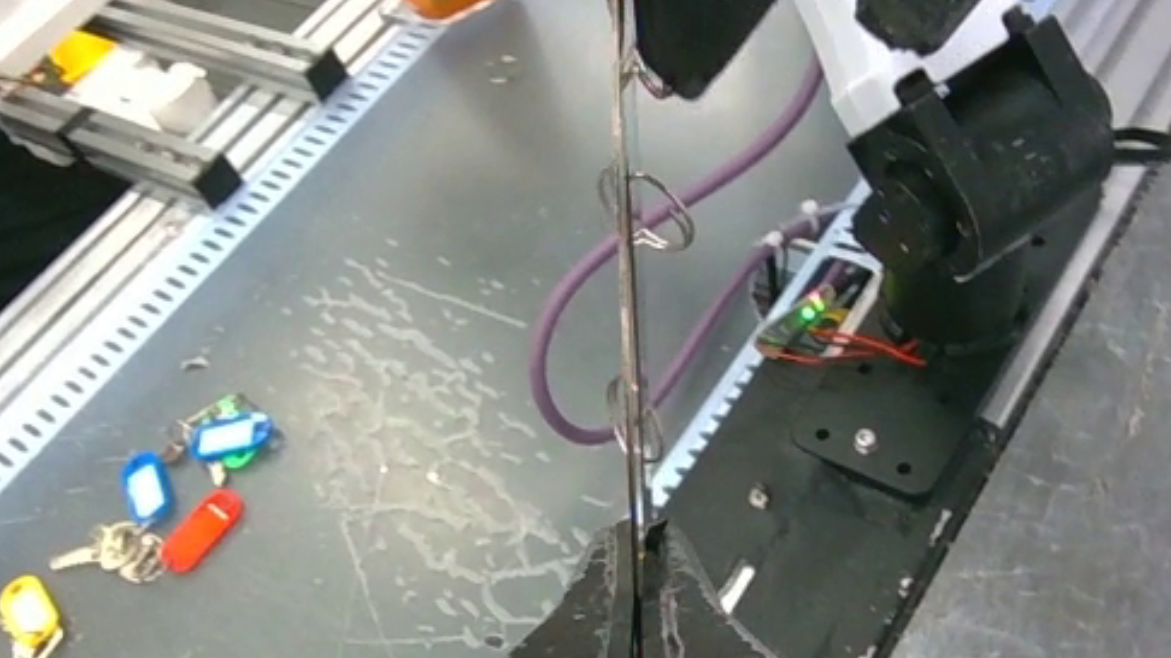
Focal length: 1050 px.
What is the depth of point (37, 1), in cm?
78.4
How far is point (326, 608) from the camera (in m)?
0.488
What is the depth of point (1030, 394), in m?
0.469
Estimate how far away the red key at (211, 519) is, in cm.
50.9
